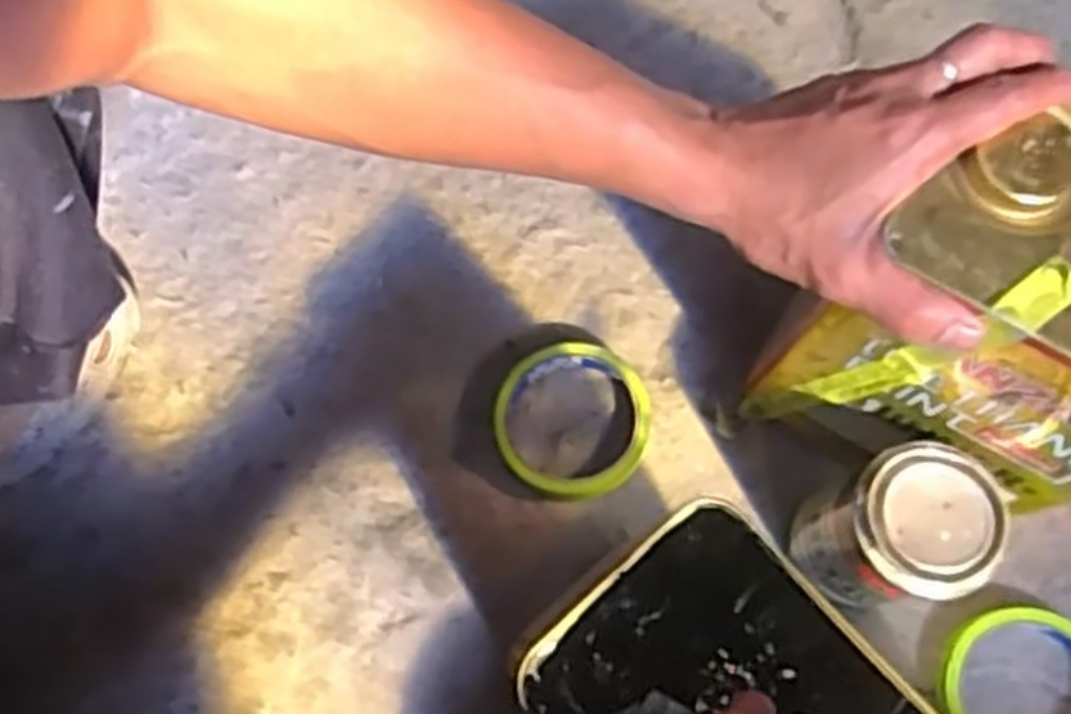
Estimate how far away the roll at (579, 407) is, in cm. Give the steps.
Edges: (568, 335), (568, 502)
Real span ≈ 10.2 cm
Span in the image = 502 − 335 = 167 px
Focal length ≈ 1040 px
Depth = focal length × real span ÷ span in the image = 1040 × 10.2 ÷ 167 = 63.5 cm
